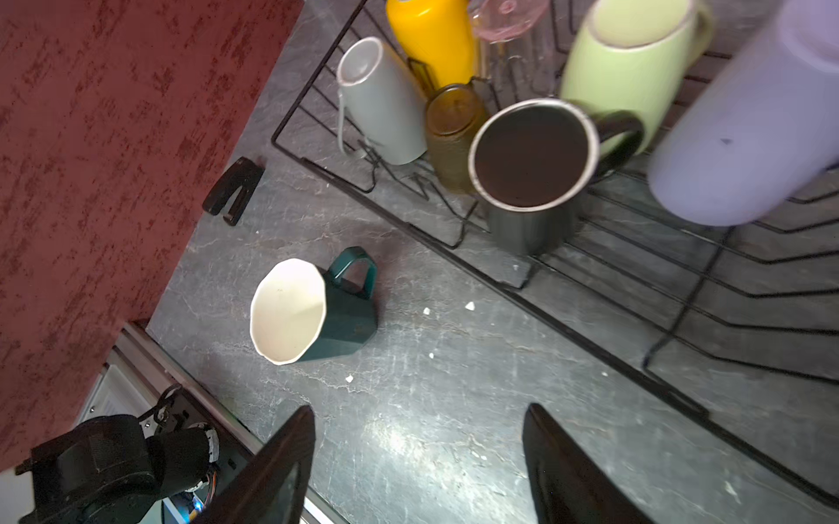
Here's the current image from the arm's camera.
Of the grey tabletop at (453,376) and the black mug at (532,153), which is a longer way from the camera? the grey tabletop
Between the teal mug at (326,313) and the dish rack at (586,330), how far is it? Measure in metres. around 0.227 m
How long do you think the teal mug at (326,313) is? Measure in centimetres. around 11.8 cm
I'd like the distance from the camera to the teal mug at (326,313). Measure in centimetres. around 23.6 cm
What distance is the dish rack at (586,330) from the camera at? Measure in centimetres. around 26.3 cm
